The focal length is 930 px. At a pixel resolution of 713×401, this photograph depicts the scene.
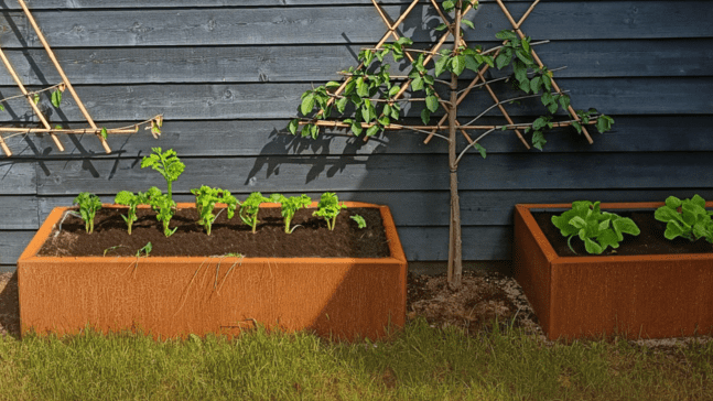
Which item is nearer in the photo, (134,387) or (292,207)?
(134,387)

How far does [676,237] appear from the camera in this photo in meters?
3.45

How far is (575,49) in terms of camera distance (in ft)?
12.2

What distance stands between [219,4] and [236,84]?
12.7 inches

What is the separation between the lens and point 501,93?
3.80 m

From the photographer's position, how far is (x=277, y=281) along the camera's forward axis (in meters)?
3.23

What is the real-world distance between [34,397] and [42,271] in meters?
0.54

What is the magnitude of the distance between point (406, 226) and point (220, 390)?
1338 mm

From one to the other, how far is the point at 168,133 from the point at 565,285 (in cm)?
170

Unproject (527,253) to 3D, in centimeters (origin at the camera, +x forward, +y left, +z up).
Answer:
(364, -67, -21)

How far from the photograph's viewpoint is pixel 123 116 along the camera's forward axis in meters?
3.78

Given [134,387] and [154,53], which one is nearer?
[134,387]

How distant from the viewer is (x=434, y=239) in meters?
3.94

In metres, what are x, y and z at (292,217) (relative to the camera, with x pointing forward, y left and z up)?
(3.76, 0.26, -0.07)

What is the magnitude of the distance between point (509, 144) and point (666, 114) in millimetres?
642

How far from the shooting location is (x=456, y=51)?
3.56 m

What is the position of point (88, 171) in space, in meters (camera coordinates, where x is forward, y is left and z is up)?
(3.86, 1.11, 0.12)

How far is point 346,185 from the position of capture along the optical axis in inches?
153

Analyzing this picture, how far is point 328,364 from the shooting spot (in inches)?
119

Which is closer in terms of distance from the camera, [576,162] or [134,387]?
[134,387]

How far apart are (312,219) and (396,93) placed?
0.61 meters
